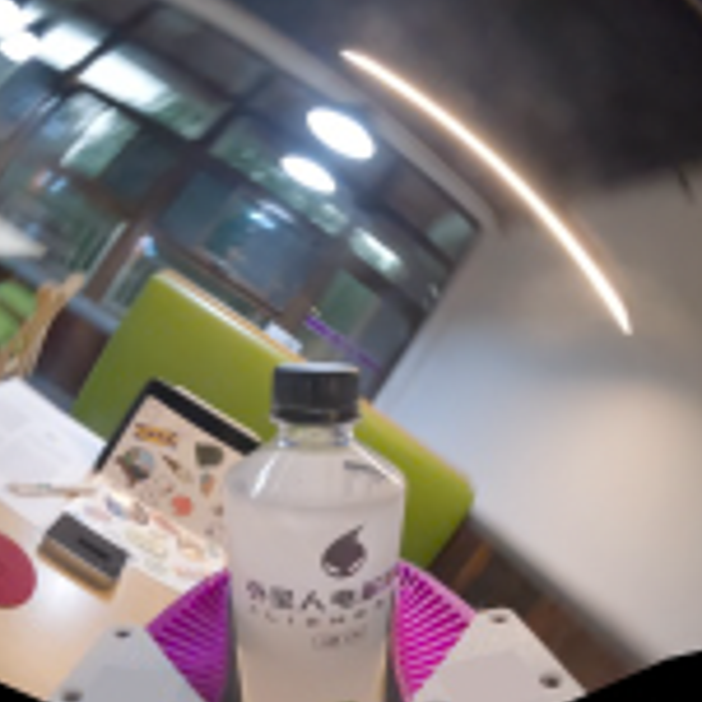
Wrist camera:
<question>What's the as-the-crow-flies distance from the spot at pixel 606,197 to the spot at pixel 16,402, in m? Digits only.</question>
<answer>2.95</answer>
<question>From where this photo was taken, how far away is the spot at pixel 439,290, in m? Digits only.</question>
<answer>3.42</answer>
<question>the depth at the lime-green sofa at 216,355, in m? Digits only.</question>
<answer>1.10</answer>
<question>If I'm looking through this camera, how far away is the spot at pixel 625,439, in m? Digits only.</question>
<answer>1.23</answer>
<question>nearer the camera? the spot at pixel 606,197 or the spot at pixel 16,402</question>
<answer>spot at pixel 16,402</answer>
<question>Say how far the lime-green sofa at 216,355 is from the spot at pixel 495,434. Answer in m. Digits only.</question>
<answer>1.42</answer>
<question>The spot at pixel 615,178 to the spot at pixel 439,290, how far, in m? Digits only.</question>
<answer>1.84</answer>
